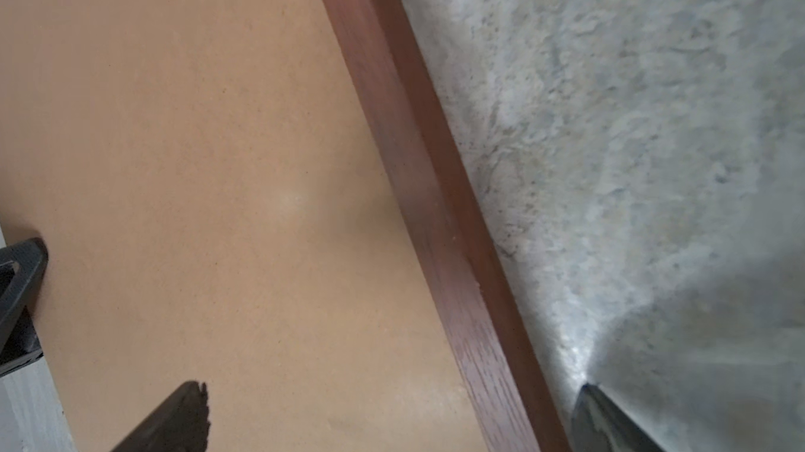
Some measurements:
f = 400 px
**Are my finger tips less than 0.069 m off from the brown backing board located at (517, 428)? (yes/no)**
Yes.

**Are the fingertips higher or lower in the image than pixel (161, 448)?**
Higher.

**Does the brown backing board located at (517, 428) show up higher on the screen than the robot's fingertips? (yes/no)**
No.

